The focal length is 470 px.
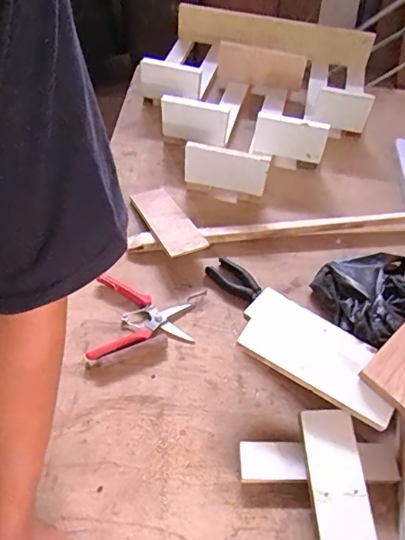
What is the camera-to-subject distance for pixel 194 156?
0.85m

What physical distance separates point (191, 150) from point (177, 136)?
11.9 cm

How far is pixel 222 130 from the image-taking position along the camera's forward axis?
0.95 m

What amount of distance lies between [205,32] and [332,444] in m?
0.98

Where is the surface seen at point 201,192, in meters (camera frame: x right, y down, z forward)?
(-0.002, -0.145, 0.905)

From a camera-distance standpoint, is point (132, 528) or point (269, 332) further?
point (269, 332)

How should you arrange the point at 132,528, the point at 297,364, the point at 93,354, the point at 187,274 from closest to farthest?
1. the point at 132,528
2. the point at 297,364
3. the point at 93,354
4. the point at 187,274

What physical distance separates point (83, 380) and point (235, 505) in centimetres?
26.1

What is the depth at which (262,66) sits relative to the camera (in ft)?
3.53

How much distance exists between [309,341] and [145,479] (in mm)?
282

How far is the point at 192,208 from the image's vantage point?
0.92 m

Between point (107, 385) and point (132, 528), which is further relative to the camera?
point (107, 385)

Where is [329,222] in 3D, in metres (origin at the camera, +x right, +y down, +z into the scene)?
(0.229, -0.086, 0.862)

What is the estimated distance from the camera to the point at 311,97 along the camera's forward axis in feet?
3.42

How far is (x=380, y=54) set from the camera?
89.33 inches

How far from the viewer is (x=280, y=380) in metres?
0.68

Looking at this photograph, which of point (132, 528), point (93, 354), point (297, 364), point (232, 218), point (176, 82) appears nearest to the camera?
point (132, 528)

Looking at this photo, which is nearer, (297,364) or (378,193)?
(297,364)

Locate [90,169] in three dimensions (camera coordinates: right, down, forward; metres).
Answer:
(-0.077, -0.069, 0.331)

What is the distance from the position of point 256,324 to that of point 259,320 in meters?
0.01

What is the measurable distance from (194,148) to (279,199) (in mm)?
186

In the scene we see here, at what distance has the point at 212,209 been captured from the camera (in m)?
0.91

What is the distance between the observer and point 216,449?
1.994 feet
